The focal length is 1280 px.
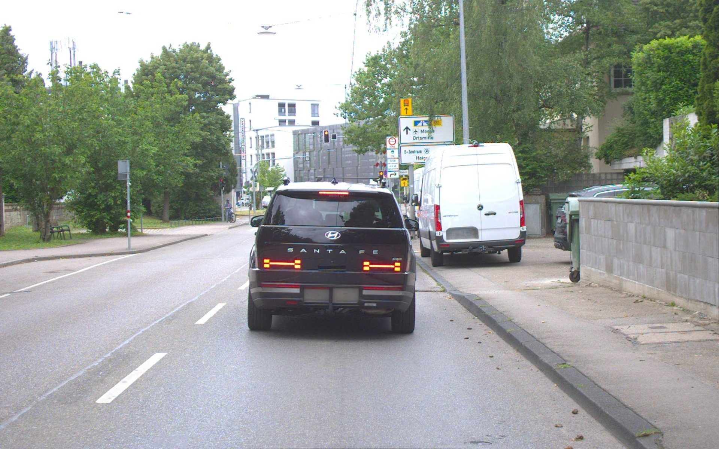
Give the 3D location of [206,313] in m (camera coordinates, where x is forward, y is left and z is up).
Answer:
(16.65, 1.95, -1.21)

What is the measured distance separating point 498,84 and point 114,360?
3156cm

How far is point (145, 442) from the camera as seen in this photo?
315 inches

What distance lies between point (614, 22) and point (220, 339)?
1290 inches

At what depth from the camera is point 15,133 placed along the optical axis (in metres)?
45.8

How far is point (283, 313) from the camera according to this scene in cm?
1379

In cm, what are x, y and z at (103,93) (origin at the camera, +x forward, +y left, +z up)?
(4597, 908, 451)

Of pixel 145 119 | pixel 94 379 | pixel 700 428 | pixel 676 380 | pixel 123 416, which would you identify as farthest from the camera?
pixel 145 119

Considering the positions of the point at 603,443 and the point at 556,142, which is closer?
the point at 603,443

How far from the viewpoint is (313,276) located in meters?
13.4

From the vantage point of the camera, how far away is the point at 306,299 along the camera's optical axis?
1337 cm

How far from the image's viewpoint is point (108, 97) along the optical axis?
1807 inches

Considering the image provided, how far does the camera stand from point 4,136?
150 ft

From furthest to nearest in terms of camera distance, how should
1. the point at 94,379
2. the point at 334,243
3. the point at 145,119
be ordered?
1. the point at 145,119
2. the point at 334,243
3. the point at 94,379

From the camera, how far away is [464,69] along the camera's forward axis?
1717 inches

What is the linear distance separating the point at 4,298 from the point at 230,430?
14.8 m

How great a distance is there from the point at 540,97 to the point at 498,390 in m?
31.9

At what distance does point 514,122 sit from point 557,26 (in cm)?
432

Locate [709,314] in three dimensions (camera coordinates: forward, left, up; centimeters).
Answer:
(1394, -383, -102)

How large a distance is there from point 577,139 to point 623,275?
115 ft

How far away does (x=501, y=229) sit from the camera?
27071 millimetres

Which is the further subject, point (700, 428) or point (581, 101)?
point (581, 101)
